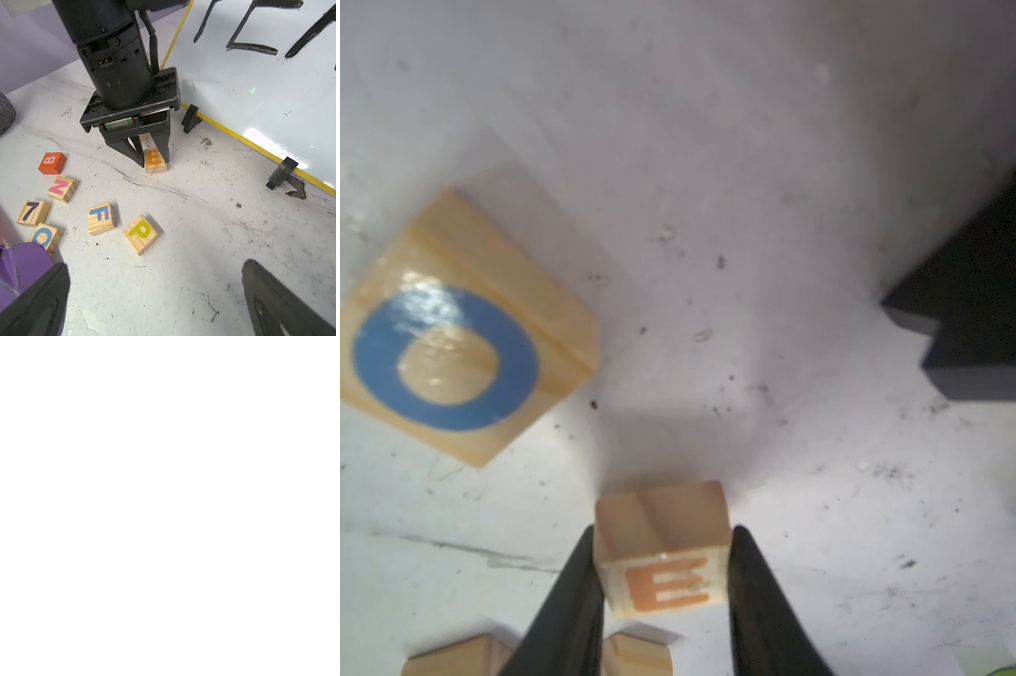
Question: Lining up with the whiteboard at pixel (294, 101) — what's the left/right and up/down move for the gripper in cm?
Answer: 16.1 centimeters to the right, 5.2 centimeters up

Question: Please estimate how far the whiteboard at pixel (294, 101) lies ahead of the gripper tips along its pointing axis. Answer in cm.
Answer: roughly 16.0 centimeters

